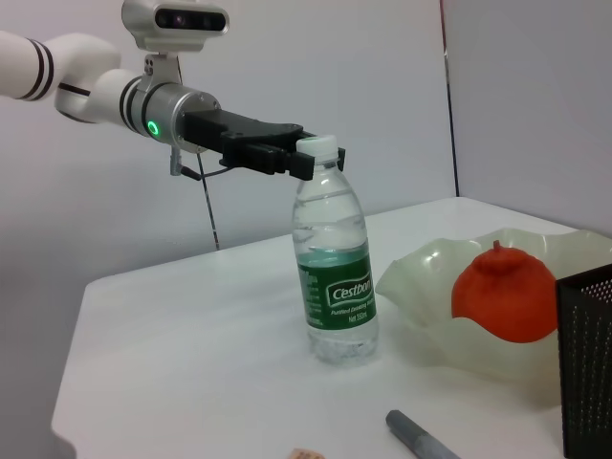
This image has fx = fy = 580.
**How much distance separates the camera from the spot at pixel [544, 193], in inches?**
29.9 in

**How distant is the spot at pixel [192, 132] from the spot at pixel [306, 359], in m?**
0.217 m

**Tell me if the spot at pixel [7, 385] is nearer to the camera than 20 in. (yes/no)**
no

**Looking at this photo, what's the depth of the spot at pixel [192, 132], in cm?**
49.5 cm

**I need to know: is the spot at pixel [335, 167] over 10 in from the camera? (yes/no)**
yes

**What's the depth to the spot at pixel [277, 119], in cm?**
86.6 cm

